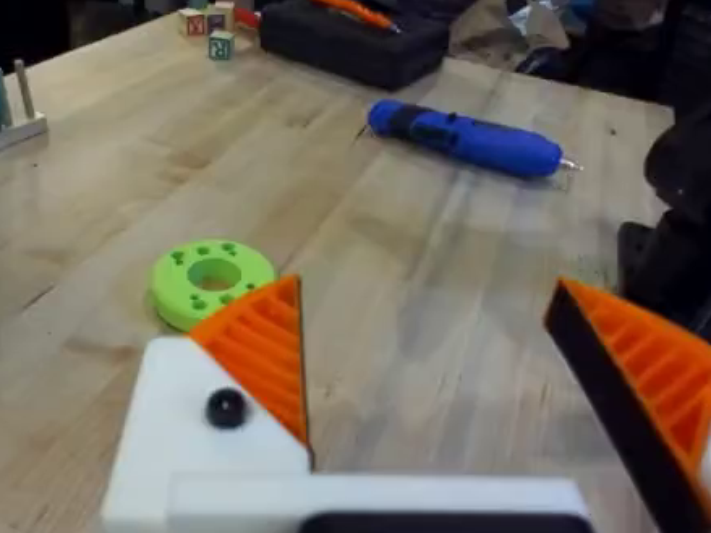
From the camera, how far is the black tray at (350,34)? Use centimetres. 77.2 cm
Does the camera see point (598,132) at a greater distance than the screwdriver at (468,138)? Yes
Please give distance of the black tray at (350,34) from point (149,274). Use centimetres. 48.4 cm
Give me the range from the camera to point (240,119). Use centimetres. 66.6 cm
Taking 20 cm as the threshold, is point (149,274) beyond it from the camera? Yes
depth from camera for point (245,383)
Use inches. 5.8 in
